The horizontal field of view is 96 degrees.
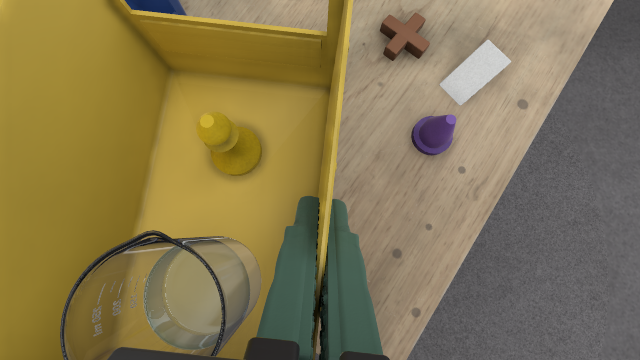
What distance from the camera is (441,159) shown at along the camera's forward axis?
325 millimetres

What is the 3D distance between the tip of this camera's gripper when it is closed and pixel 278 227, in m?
0.072

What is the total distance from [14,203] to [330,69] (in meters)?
0.198

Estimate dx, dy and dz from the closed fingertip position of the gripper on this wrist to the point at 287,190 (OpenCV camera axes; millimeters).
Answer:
(-27, -9, 65)

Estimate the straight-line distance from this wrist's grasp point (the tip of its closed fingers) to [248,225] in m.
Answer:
0.085

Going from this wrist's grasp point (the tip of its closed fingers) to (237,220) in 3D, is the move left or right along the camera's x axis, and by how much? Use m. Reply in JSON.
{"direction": "left", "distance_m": 0.066}

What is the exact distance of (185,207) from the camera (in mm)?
229

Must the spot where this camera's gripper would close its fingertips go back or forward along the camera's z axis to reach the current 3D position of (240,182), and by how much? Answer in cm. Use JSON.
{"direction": "forward", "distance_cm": 6.6}

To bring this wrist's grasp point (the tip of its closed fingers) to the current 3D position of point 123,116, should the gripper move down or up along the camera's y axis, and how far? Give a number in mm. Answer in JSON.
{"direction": "up", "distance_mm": 61}

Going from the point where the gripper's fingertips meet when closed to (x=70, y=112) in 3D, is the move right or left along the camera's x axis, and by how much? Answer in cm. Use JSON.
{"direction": "left", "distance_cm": 13.8}

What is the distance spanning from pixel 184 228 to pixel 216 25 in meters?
0.148

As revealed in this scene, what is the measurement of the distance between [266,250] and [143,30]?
7.04 inches

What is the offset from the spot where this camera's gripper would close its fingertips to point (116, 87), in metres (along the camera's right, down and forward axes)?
(-0.134, -0.078, 0.023)

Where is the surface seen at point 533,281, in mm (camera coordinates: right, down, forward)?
(860, 409, 1168)

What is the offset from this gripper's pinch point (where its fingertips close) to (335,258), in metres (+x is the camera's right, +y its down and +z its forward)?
(0.005, 0.012, -0.058)

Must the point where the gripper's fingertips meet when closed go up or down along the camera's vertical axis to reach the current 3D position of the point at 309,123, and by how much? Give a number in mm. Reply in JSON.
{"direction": "up", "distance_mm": 65}

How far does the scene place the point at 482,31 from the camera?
355mm

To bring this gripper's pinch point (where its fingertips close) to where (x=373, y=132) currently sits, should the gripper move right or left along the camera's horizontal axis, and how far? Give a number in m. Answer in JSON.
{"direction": "right", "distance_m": 0.060}

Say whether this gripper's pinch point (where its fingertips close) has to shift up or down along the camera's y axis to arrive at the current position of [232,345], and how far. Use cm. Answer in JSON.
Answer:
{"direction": "down", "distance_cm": 10.3}

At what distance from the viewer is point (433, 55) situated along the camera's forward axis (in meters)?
0.348
